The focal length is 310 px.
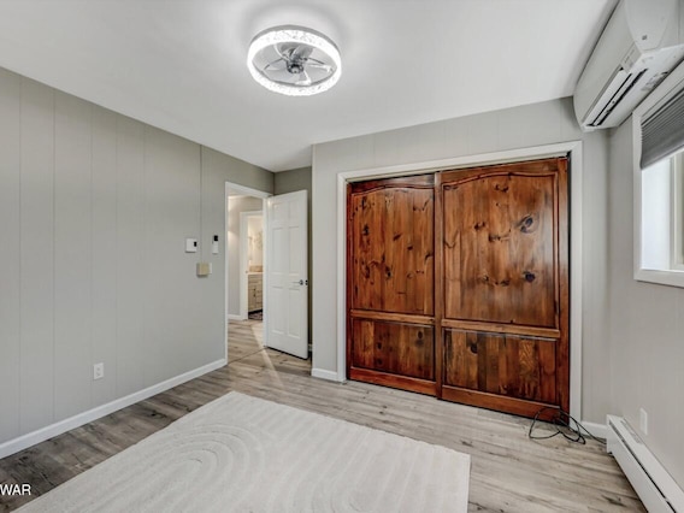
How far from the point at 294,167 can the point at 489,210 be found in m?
2.64

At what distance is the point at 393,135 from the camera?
2.99 meters

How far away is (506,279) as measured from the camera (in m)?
2.62

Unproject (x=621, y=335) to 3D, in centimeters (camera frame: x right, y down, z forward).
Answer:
(183, 52, 215)

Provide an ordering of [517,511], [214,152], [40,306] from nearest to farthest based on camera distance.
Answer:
1. [517,511]
2. [40,306]
3. [214,152]

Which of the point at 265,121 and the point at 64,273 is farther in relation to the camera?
the point at 265,121

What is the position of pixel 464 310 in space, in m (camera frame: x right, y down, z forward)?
(1.04, 0.46, 2.76)

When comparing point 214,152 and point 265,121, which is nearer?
point 265,121

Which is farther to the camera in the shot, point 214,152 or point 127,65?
point 214,152

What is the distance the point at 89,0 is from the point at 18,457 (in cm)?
267

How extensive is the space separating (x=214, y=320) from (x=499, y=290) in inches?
115

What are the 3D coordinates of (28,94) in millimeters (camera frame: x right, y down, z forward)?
(-2118, -1092, 2018)

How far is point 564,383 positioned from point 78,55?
3.95m

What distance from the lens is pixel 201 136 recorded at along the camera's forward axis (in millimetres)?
3108

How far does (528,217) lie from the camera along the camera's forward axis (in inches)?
100

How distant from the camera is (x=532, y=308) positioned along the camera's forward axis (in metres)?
2.55

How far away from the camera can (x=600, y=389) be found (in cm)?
234

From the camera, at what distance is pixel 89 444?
2.05 m

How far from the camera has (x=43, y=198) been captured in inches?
82.4

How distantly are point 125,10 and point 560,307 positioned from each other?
10.8 feet

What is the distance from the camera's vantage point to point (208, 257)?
3460 millimetres

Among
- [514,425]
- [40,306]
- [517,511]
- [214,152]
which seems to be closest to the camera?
[517,511]

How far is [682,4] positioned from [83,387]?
13.3ft
